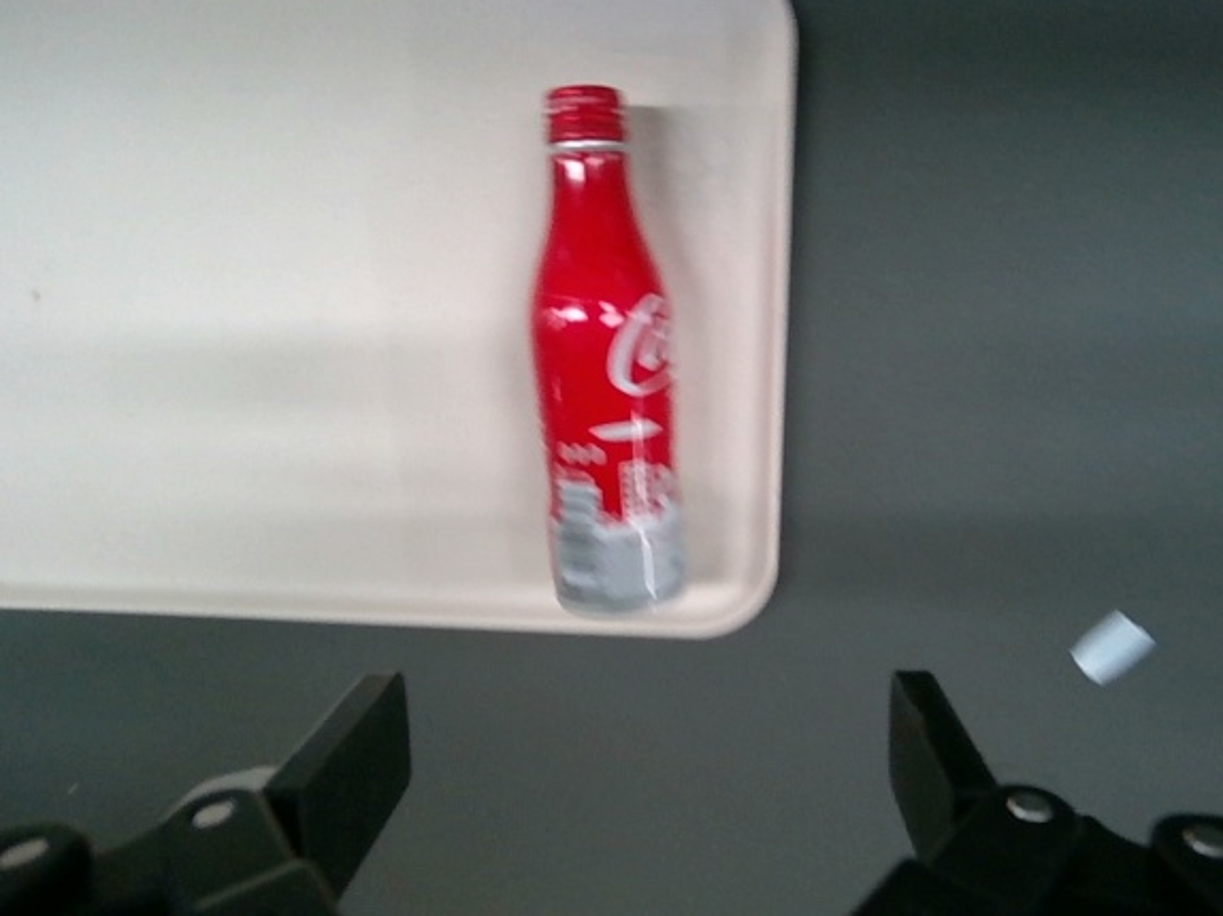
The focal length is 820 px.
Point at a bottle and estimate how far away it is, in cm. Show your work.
Location: (599, 309)
Edge pixels: (587, 87), (618, 610)
Size in pixels = √((618 - 587)² + (610 - 87)²) = 524 px
Physical size ≈ 19.0 cm
Depth = focal length × physical size / size in pixels = 820 × 19.0 / 524 = 29.7 cm
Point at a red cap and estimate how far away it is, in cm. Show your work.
Location: (584, 111)
Edge pixels: (548, 114), (621, 111)
Size in pixels = √((621 - 548)² + (114 - 111)²) = 73 px
Physical size ≈ 2.5 cm
Depth = focal length × physical size / size in pixels = 820 × 2.5 / 73 = 28.1 cm
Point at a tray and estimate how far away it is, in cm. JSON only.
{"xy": [271, 150], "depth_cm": 32.6}
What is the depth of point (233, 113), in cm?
32.3
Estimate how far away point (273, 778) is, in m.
0.11
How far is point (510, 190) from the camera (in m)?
0.33
